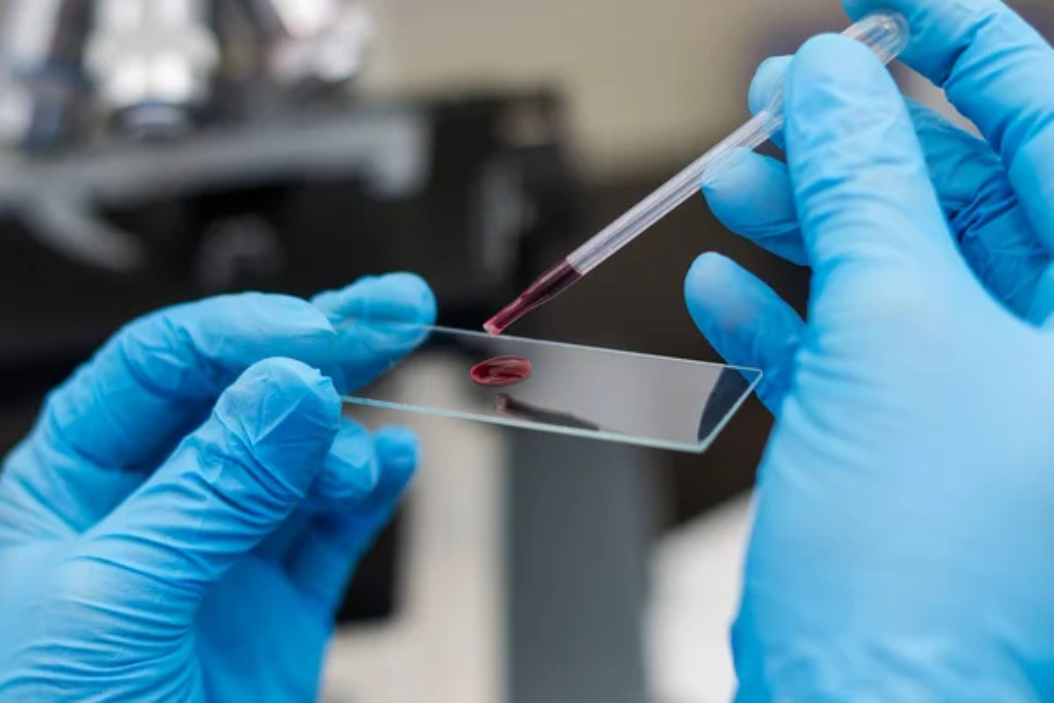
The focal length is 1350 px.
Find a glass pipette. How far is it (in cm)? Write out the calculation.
Pixel: (687, 181)
Endpoints: (487, 329), (905, 20)
Span in pixels = √((905 − 487)² + (329 − 20)²) = 520 px
Physical span ≈ 8.3 cm
Distance = focal length × physical span ÷ span in pixels = 1350 × 8.3 ÷ 520 = 21.5 cm
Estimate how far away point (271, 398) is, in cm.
20.5
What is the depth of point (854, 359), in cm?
18.7
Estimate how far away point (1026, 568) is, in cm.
17.9
